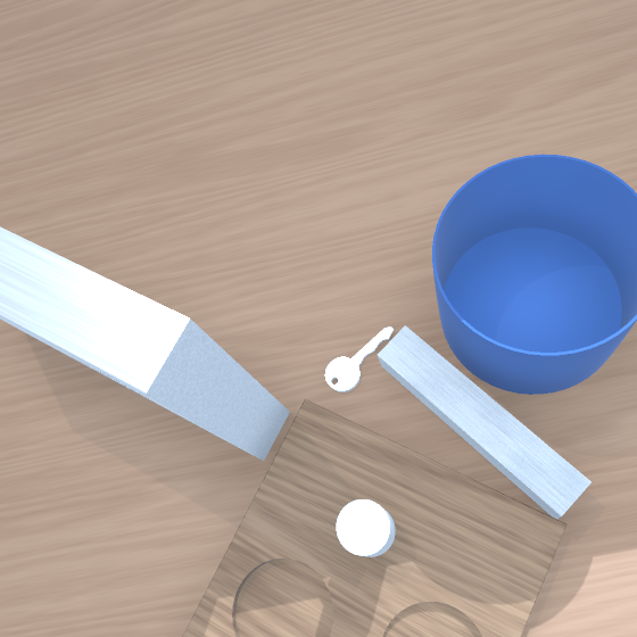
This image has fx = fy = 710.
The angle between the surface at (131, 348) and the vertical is 90°.
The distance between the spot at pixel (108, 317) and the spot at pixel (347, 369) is 0.17m.
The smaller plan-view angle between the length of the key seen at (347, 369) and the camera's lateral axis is 50°.
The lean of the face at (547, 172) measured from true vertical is 0°.
